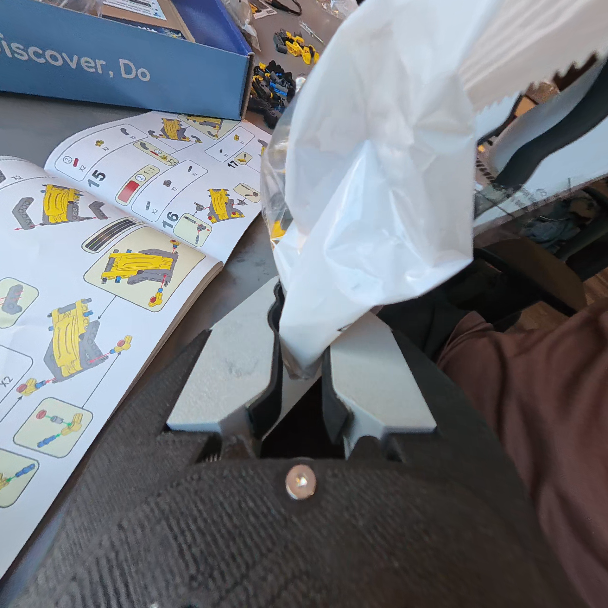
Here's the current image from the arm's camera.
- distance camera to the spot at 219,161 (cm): 22.6
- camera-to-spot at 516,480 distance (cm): 5.4
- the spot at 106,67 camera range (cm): 18.6
